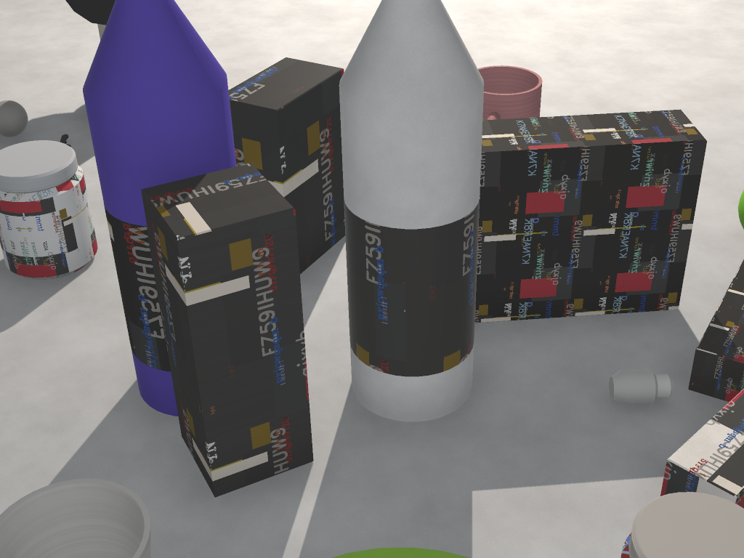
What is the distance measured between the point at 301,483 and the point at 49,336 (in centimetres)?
26.8

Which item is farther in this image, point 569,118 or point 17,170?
point 17,170

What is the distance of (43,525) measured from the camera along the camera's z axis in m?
0.54

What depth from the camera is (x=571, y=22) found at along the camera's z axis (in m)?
1.40

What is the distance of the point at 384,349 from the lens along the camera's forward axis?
68.0 centimetres

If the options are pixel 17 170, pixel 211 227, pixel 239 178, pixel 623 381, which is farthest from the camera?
pixel 17 170

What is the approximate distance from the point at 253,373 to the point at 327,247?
0.978 feet

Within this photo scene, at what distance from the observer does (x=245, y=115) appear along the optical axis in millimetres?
793

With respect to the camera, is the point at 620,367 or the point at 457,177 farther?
the point at 620,367

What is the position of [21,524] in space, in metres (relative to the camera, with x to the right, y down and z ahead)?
(-0.182, 0.127, 0.528)

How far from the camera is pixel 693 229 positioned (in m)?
0.92

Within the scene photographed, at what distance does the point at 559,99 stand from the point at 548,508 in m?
0.65

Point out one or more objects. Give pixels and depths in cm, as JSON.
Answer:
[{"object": "jar", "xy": [44, 211], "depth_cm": 83.5}]

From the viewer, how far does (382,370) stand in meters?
0.69

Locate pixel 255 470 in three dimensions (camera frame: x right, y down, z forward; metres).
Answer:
(-0.075, 0.123, 0.655)

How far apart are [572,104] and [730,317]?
0.48 meters

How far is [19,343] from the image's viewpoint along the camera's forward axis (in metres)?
0.80

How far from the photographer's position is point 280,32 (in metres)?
1.39
